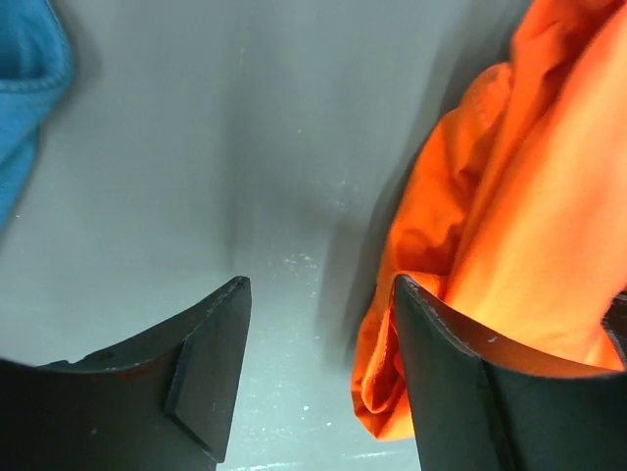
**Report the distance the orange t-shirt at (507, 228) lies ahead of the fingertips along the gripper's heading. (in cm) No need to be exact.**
1cm.

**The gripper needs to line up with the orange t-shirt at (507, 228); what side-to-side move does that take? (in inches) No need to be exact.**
Right by 3in.

